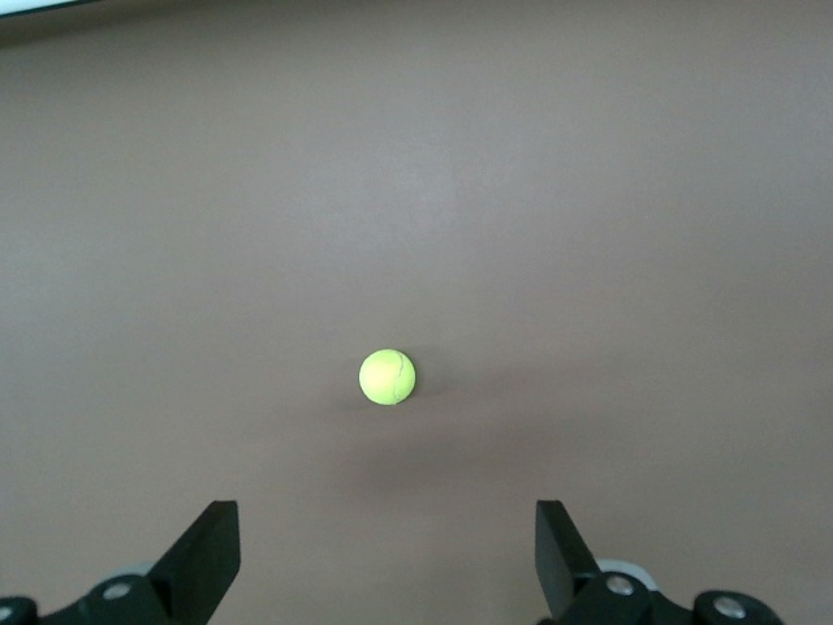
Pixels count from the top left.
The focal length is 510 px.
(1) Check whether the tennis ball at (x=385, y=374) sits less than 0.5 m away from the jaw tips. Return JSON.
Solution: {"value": true}
